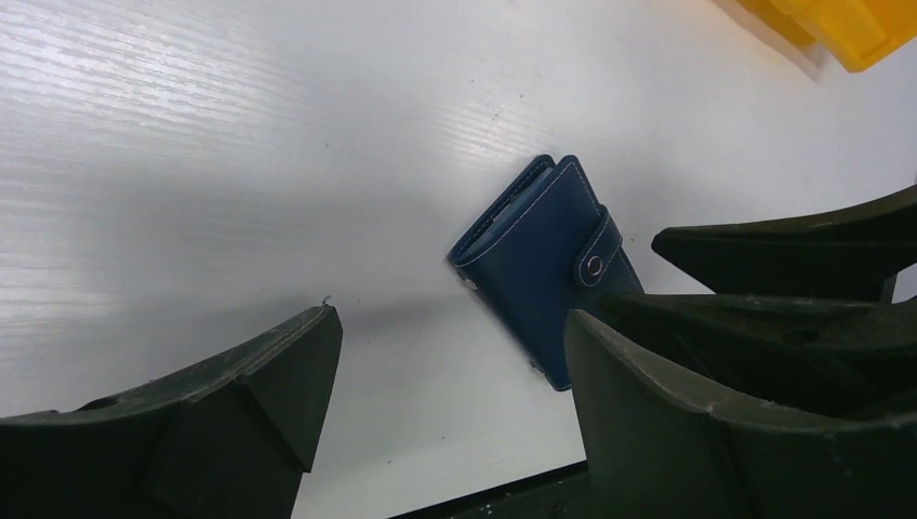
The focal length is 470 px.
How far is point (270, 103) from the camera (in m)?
0.16
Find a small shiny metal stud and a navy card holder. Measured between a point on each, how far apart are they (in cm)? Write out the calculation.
Small shiny metal stud: pixel (594, 267), depth ≈ 23.4 cm
Navy card holder: pixel (540, 258), depth ≈ 21.9 cm
Gap across the image ≈ 3.0 cm
Depth gap = 23.4 − 21.9 = 1.5 cm
Distance = √(gap across the image² + depth gap²) = √(3.0² + 1.5²) = 3.4 cm
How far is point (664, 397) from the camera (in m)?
0.08
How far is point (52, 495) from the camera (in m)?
0.05
